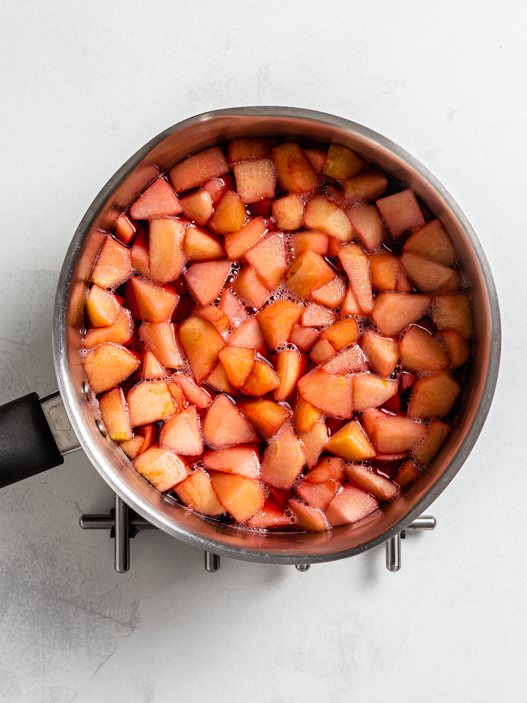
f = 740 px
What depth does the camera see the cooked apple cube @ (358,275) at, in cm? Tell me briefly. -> Somewhere near 30.2 centimetres.
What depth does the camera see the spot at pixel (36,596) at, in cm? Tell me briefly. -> Somewhere near 33.4 centimetres.
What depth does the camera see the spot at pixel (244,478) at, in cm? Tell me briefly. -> Somewhere near 29.8 centimetres.
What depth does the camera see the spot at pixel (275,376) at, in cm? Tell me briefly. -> Somewhere near 30.1 centimetres.
